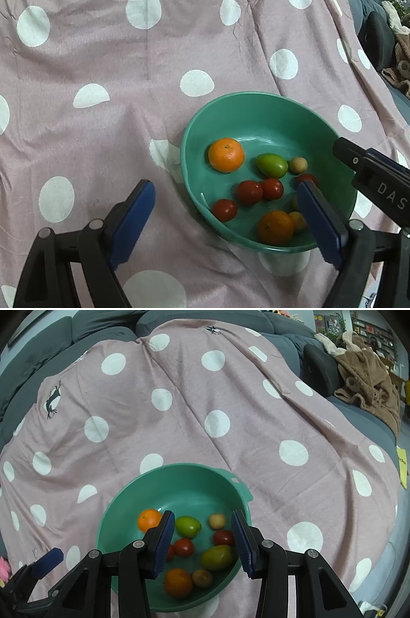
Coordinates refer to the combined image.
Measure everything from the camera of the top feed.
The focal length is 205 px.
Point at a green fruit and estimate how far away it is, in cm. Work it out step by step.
Pixel: (272, 165)
Opposite edges: (255, 164), (288, 167)
Size in pixels = √((288 − 255)² + (167 − 164)²) = 33 px
Real size ≈ 4.3 cm
Distance from the camera = focal length × real size ÷ size in pixels = 205 × 4.3 ÷ 33 = 26.7 cm
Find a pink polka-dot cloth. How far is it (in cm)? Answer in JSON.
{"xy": [128, 59], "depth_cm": 31.6}
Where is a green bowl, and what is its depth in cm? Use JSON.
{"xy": [228, 107], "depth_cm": 26.1}
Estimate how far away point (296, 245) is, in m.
0.186
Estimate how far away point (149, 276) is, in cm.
15.1
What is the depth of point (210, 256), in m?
0.164
